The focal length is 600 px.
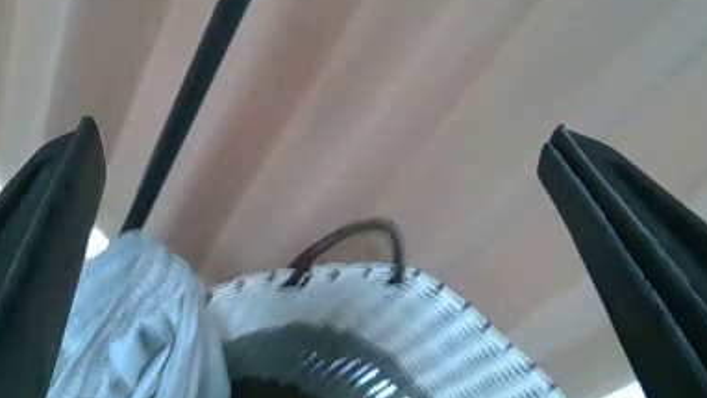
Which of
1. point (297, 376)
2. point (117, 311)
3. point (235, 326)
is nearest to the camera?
point (117, 311)

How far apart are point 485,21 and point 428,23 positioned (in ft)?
0.207

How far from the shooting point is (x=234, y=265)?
104.8 centimetres

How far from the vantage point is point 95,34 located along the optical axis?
2.323ft

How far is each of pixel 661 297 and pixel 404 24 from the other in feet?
1.951

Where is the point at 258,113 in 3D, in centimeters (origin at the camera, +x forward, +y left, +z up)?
(78.7, 12.7, 11.2)

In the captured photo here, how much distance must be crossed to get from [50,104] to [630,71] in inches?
29.42

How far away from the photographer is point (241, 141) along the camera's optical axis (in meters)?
0.825

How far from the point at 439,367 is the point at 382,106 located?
328mm

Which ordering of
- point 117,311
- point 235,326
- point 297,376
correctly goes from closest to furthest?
point 117,311, point 235,326, point 297,376

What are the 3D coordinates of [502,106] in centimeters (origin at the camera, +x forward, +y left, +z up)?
(78.1, -18.5, 11.7)

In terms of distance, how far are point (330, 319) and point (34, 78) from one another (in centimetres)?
50.9

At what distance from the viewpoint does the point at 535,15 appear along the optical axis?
683 mm

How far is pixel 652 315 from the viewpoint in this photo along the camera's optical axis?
14.0cm

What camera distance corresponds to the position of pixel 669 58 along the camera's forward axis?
2.349 ft

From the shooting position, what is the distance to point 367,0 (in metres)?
0.665

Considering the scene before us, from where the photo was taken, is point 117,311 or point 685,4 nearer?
point 117,311

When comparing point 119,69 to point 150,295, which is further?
point 119,69

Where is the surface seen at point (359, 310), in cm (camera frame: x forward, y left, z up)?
(70.4, -0.5, -12.7)

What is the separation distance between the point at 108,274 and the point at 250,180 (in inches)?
18.50

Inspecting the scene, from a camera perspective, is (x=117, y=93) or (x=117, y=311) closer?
(x=117, y=311)

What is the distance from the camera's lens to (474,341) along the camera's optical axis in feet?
2.301

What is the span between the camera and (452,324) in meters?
0.702
